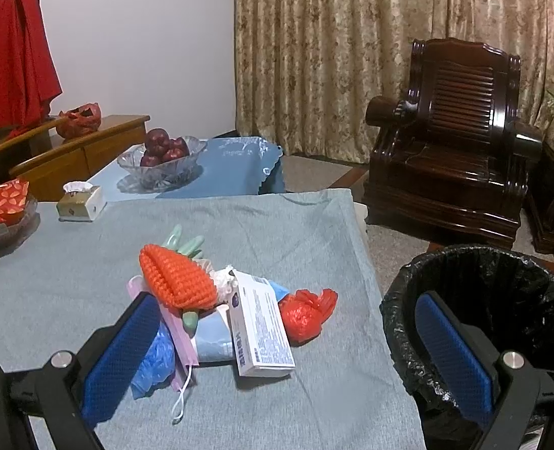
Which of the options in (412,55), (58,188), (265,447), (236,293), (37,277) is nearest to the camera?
(265,447)

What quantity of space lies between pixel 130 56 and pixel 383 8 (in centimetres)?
173.4

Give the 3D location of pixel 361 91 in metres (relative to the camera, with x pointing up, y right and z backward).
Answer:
(0.966, 0.612, -2.052)

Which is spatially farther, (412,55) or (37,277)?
(412,55)

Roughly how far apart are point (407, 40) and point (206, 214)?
6.069 ft

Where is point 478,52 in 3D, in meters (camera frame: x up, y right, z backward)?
(1.004, 1.181, -1.341)

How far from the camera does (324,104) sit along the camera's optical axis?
2.251 metres

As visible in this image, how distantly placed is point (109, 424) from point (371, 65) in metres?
2.312

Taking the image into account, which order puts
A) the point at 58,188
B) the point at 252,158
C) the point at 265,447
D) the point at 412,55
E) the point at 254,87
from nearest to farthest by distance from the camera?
the point at 265,447 → the point at 252,158 → the point at 58,188 → the point at 412,55 → the point at 254,87

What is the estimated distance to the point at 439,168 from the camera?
124.9cm

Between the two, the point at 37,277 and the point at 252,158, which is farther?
the point at 252,158

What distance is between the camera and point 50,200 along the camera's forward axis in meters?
1.155

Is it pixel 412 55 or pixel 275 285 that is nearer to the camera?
pixel 275 285

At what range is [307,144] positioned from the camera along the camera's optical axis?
8.101 ft

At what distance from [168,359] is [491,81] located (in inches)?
77.81

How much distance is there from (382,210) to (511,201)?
2.104 ft

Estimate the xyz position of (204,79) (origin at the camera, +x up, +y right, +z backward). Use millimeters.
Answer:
(1171, -596, -2279)

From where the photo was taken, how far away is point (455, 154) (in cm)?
144.6

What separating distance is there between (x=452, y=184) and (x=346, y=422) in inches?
48.34

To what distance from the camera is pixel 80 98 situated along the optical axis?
1476 millimetres

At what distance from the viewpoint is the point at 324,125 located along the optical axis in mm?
2331

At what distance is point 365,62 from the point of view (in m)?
1.943

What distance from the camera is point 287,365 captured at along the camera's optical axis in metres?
0.305
